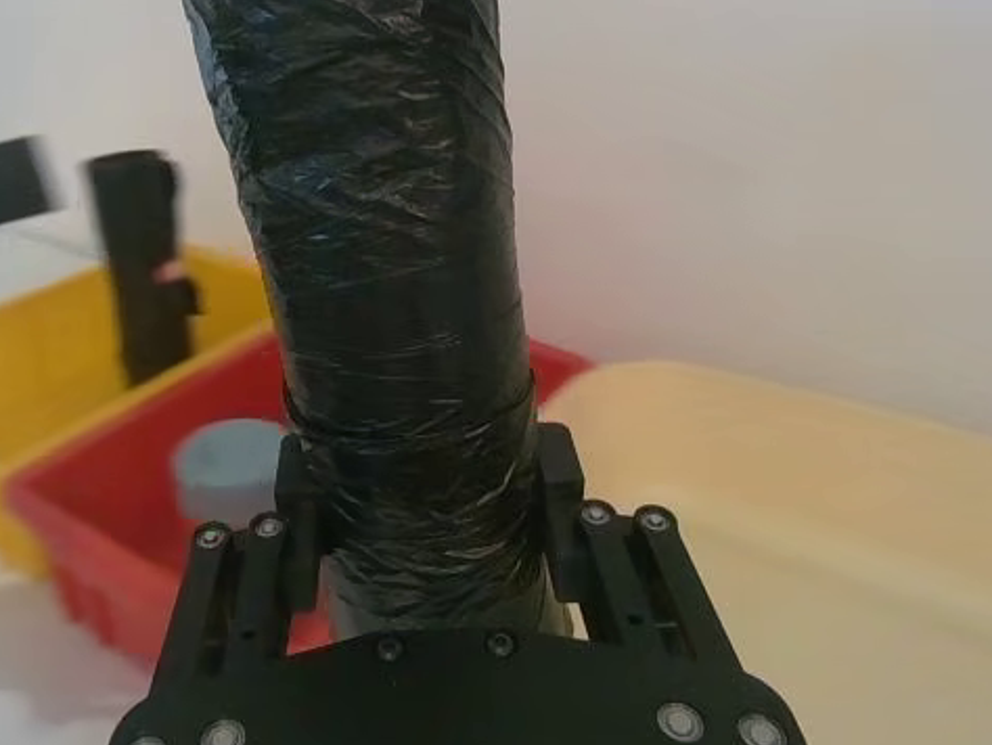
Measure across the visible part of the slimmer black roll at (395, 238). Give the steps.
Physical span ≈ 4.3 cm
Opposite edges: (258, 253), (512, 227)
Span in pixels = √((512 − 258)² + (253 − 227)²) = 255 px
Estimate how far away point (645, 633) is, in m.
0.129
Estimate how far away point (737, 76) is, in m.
0.400
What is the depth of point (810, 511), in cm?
39.0
